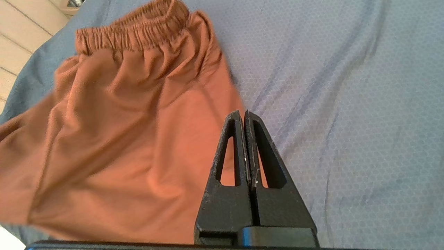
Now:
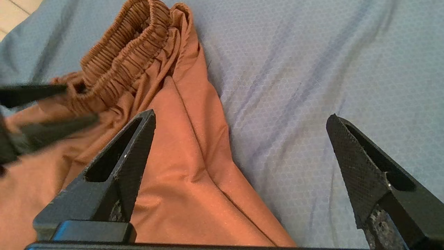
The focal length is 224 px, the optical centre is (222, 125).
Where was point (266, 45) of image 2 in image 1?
[269, 65]
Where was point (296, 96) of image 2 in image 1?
[295, 109]
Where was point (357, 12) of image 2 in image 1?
[348, 38]
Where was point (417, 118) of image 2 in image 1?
[400, 131]
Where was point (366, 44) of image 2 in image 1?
[356, 66]
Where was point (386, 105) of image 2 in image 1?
[374, 118]
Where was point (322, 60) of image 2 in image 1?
[318, 79]
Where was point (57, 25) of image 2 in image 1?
hidden
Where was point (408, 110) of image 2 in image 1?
[392, 123]
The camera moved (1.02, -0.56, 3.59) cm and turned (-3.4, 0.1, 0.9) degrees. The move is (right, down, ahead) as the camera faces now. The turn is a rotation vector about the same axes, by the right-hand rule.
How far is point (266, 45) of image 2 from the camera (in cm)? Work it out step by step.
In image 1: (269, 65)
Lens distortion: small
Corrected for the turn = (269, 65) rotated by (3.4, -0.1, -0.9) degrees = (268, 50)
Parallax in y = 50 - 45 = 5 px, too small to triangulate
Estimated depth: about 30.5 cm
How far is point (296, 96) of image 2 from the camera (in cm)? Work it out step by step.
In image 1: (295, 109)
Lens distortion: small
Corrected for the turn = (295, 109) rotated by (3.4, -0.1, -0.9) degrees = (295, 94)
Parallax in y = 94 - 96 = -2 px, too small to triangulate
Estimated depth: about 27.5 cm
